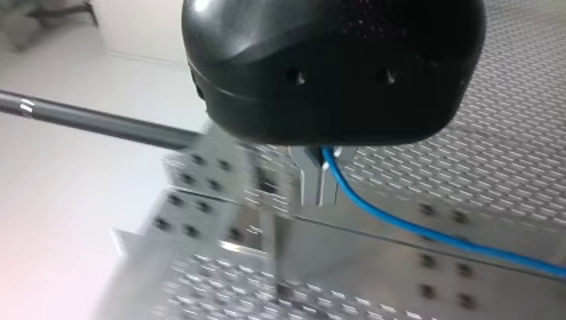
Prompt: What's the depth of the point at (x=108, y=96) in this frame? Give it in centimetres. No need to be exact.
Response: About 168 cm.

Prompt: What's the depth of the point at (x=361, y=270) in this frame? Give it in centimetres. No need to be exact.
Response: About 35 cm.

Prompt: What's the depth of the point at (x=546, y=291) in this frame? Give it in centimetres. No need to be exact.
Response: About 34 cm.

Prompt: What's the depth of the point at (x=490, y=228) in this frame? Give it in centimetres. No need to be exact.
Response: About 39 cm.

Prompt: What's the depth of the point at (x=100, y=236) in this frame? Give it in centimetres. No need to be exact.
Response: About 122 cm.

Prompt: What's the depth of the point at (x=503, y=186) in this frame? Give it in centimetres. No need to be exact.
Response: About 43 cm.

